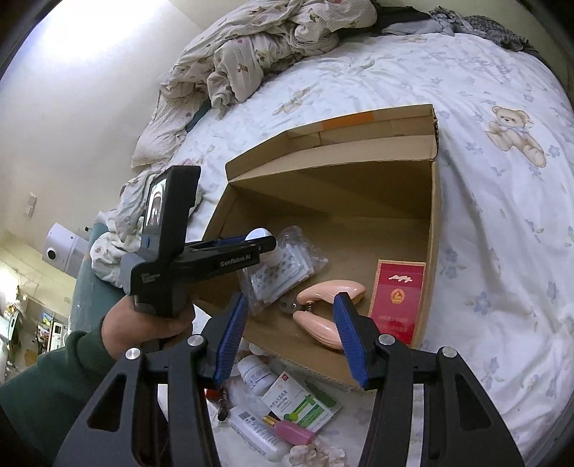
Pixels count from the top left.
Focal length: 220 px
- How far is the red booklet near (398, 298) located from the point at (467, 222)?
- It comes to 11.7 cm.
- What depth would a depth sensor at the camera report for the open cardboard box near (436, 230)?
- Close to 13.8 cm.
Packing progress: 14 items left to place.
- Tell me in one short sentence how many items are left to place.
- There are 14 items left to place.
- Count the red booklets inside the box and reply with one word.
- One
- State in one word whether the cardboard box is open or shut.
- Open
- which of the white pill bottle near (257, 374) and the medicine packet near (301, 402) does the camera see from farther away
- the white pill bottle
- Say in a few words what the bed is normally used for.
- Sleeping or resting on
- Say the depth of the pink hand grip near (326, 291).
- Depth: 23.9 cm.
